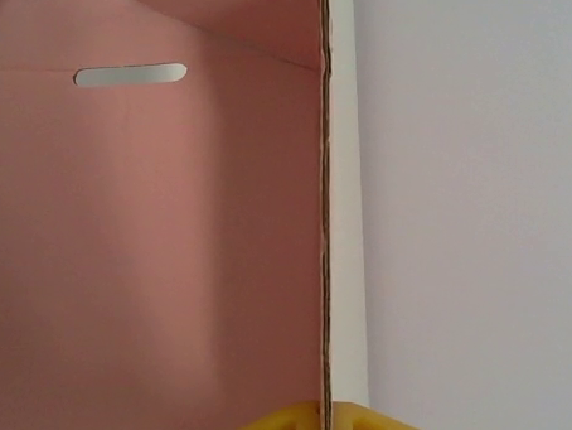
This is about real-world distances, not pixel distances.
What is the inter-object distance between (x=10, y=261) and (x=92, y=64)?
5.2cm

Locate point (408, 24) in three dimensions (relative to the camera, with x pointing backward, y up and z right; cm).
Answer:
(-49.2, 19.0, 12.3)

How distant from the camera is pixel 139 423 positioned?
120 mm

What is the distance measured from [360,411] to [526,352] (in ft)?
1.657

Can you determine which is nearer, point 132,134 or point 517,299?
point 132,134

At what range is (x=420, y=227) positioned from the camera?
53.1 centimetres

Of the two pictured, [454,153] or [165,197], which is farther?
[454,153]

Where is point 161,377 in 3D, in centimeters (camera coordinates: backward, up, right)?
(-12.1, -4.0, -3.0)

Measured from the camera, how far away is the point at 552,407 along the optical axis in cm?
50.9

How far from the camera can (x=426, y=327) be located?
0.553 meters

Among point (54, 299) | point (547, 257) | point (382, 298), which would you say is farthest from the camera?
point (382, 298)

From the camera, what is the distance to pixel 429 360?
56.0cm

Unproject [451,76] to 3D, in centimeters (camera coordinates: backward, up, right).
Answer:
(-48.5, 13.8, 16.5)

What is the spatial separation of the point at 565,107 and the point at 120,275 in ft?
1.501

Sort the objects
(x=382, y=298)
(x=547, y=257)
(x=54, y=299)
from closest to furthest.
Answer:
(x=54, y=299), (x=547, y=257), (x=382, y=298)

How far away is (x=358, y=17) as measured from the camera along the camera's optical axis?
0.494 meters

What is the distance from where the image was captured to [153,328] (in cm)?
12.3

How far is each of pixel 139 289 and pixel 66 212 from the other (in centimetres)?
2.6

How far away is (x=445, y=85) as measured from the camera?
19.24 inches

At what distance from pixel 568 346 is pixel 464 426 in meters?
0.158

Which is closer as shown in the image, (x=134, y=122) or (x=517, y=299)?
(x=134, y=122)

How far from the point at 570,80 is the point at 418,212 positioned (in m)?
0.191

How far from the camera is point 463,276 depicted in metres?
0.522
